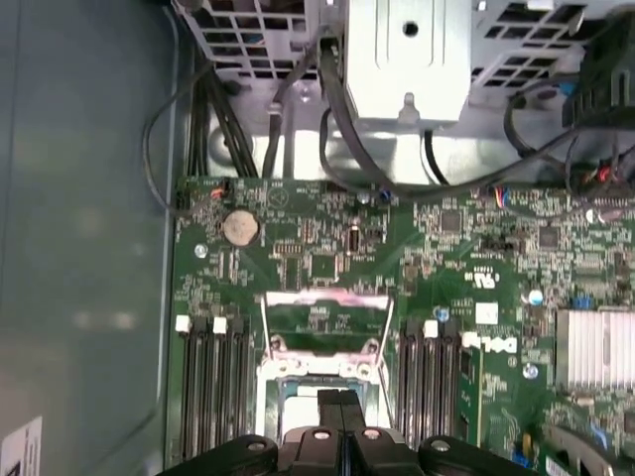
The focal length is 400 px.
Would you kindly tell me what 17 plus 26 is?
17 plus 26 is 43.
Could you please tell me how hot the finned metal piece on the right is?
I'm sorry, but its temperature can't be determined from a photo.
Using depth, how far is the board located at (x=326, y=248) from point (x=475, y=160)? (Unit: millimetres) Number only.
110
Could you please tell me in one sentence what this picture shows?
It shows the inside of a computer or server chassis from above, with a green circuit board, memory slots, a processor socket and dark cables, and a black gripper reaching in from the bottom edge.
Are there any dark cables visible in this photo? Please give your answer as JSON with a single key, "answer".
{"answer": "yes"}
